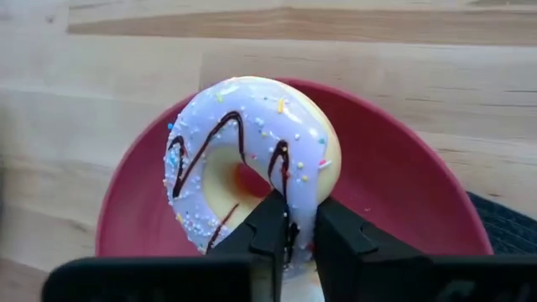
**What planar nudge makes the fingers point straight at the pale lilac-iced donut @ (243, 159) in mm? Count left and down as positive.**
(21, -18)

